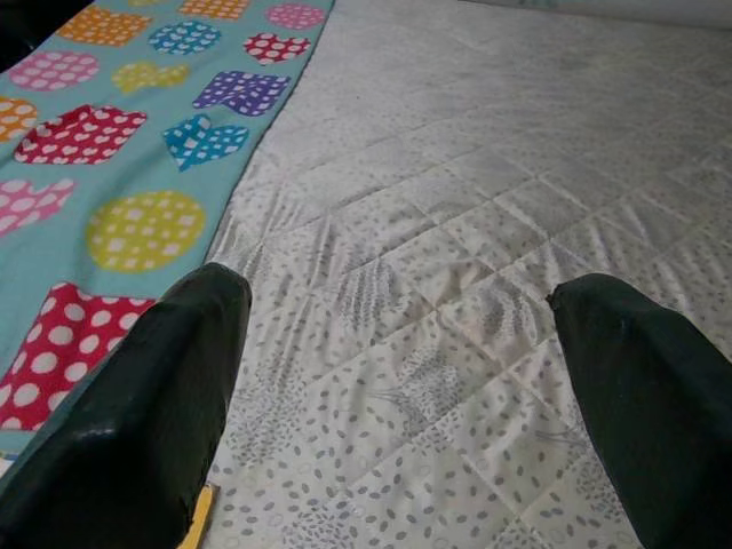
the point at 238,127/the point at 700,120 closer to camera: point at 238,127
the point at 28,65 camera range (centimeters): 77.4
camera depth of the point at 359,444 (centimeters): 40.5
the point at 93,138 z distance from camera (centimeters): 66.0
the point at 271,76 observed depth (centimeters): 82.6
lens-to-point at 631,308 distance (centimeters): 7.9
